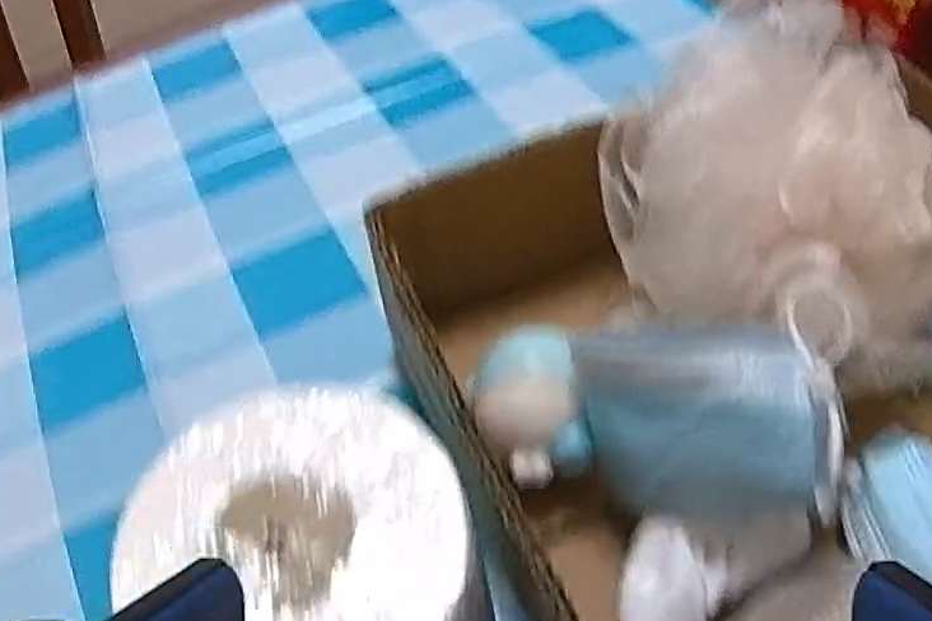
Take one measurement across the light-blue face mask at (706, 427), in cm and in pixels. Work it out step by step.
True size ≈ 5.9 cm
Opposite edges: (706, 518), (708, 326)
Size in pixels = sqrt((708 - 706)^2 + (518 - 326)^2) = 192 px
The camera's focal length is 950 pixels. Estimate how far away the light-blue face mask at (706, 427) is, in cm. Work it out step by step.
Distance = focal length * true size / size in pixels = 950 * 5.9 / 192 = 29.2 cm
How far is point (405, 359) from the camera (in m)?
0.368
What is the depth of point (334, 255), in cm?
44.5
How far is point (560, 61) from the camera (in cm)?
54.8
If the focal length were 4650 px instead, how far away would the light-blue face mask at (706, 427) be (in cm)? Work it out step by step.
Distance = focal length * true size / size in pixels = 4650 * 5.9 / 192 = 142.9 cm
